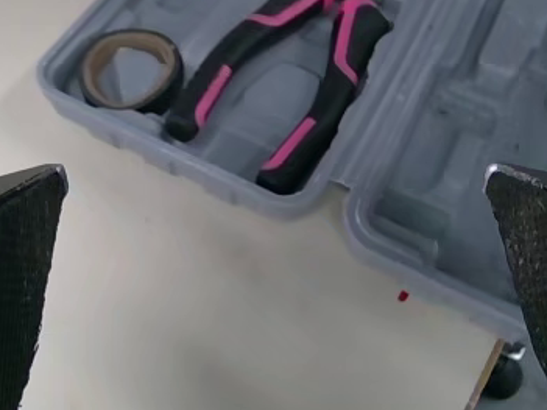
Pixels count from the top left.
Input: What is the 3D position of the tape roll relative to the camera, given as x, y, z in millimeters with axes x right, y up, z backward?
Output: (-31, 40, -259)
